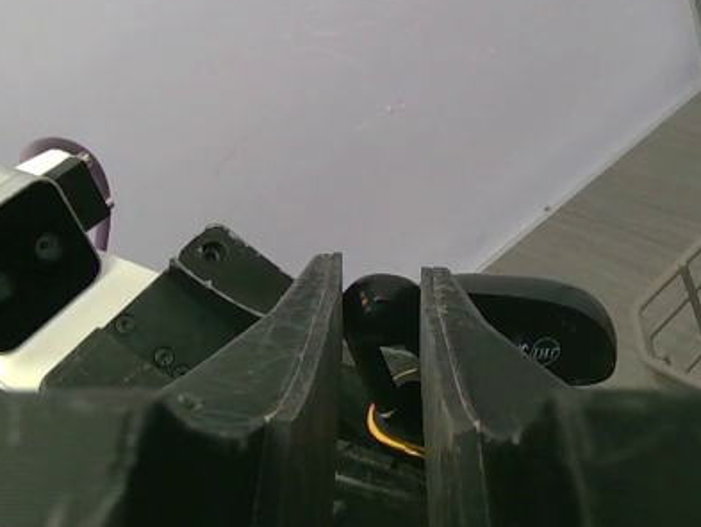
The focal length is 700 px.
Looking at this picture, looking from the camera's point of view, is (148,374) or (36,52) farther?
(36,52)

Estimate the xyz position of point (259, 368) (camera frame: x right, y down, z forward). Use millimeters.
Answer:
(-11, 13, 91)

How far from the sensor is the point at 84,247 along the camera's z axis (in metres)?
0.222

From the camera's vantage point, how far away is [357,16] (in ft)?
2.080

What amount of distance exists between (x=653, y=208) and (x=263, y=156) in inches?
14.52

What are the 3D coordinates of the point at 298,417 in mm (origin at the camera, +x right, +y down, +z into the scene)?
(-5, 16, 74)

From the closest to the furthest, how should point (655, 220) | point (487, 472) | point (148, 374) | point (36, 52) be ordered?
point (487, 472) → point (148, 374) → point (36, 52) → point (655, 220)

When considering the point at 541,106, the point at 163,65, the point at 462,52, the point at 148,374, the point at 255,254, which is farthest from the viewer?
the point at 541,106

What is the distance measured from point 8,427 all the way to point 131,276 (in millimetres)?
199

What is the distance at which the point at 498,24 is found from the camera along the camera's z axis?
698mm

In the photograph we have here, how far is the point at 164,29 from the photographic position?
570 mm

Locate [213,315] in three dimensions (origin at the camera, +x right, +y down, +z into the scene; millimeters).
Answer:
(-42, 15, 219)

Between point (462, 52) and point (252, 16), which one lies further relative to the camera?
point (462, 52)

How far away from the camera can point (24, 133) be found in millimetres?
553

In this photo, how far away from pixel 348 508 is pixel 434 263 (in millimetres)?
609

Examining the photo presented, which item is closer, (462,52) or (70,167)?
(70,167)

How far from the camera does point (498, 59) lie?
71.2 centimetres

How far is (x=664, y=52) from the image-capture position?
808 millimetres

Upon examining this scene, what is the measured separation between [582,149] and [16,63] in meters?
0.590

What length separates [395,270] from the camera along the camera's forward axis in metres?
0.737

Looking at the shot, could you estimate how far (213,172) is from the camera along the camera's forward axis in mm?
624

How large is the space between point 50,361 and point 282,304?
0.119m

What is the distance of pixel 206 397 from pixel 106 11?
54.2cm
